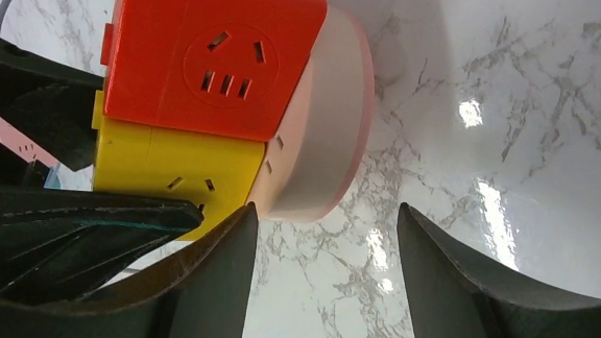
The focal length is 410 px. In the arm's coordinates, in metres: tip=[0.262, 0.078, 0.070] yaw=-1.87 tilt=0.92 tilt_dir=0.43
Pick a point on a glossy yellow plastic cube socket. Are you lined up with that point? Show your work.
Glossy yellow plastic cube socket: pixel (207, 170)
Going straight down, the gripper lands at: (411, 180)
Gap right in the picture ≈ -0.040 m
Gap up in the picture ≈ 0.015 m
Picture right, in the arm's axes = (cos(yaw), sin(yaw)) = (cos(-1.87), sin(-1.87)) = (-0.295, -0.956)
Picture up, in the arm's axes = (-sin(yaw), cos(yaw)) = (0.956, -0.295)
Move = gap right · picture right + gap up · picture up = -0.040 · (-0.295, -0.956) + 0.015 · (0.956, -0.295) = (0.026, 0.034) m
Target = tip + move = (0.262, 0.078) + (0.026, 0.034) = (0.288, 0.112) m
Length of the move = √(0.026² + 0.034²) = 0.043 m
Lined up (within 0.02 m)? 0.043 ≥ 0.02, so no
